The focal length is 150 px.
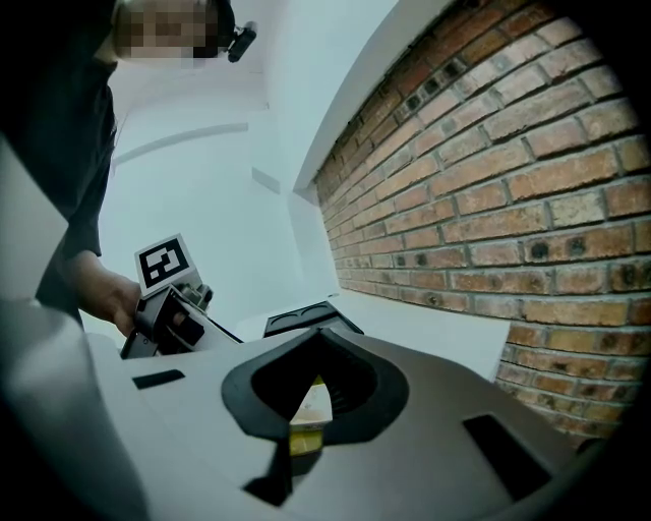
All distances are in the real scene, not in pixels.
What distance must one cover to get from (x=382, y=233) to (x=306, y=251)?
50.4 cm

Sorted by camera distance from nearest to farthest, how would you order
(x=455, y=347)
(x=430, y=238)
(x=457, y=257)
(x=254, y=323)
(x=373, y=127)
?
1. (x=455, y=347)
2. (x=457, y=257)
3. (x=430, y=238)
4. (x=373, y=127)
5. (x=254, y=323)

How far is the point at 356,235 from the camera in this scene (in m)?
0.67

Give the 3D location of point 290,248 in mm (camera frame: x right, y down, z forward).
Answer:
(-220, -48, 987)

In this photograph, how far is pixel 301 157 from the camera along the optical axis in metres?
0.64

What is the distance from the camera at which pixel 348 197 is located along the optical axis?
2.154ft

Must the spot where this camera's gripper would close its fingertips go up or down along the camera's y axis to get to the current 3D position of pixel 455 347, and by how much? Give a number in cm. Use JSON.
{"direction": "down", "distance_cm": 12.4}

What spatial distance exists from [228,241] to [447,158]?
1.09 m

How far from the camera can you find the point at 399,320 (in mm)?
398

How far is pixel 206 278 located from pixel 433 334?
1.11m

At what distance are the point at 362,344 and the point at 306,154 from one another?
0.71 meters

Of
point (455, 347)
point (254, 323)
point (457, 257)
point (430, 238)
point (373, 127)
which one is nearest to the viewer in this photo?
point (455, 347)

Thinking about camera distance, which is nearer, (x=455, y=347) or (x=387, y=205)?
(x=455, y=347)

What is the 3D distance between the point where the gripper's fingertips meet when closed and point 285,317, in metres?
0.36

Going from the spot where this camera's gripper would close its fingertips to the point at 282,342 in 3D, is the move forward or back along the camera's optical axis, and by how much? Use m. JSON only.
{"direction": "back", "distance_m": 0.023}

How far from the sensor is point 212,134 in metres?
0.86

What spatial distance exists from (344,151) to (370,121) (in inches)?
7.39

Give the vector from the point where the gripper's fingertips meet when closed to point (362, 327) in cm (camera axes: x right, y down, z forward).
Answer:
(12.2, 16.0, 32.1)

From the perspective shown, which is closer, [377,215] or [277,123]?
[377,215]

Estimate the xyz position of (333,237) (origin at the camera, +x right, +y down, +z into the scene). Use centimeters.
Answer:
(5.3, -10.8, 88.4)

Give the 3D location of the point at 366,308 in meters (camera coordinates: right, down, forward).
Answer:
(0.158, 0.196, 0.541)

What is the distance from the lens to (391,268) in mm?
515

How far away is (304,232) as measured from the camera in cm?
91.4

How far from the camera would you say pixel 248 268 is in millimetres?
897

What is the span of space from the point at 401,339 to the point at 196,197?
129.7 centimetres

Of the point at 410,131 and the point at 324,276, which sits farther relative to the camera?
the point at 324,276

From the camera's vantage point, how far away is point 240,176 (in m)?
0.93
